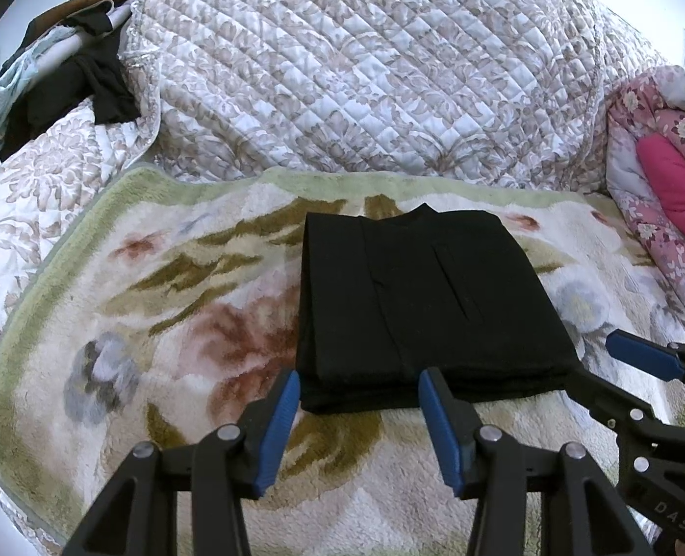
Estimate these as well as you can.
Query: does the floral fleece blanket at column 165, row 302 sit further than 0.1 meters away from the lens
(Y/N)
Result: Y.
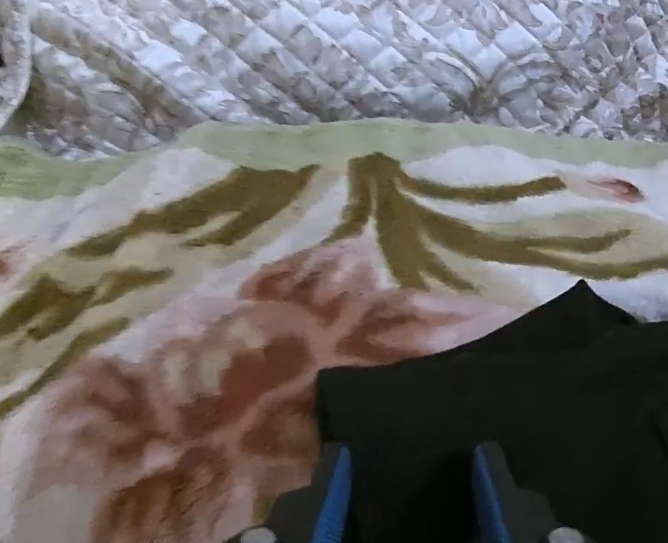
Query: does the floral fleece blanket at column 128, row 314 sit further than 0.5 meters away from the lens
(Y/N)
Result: N.
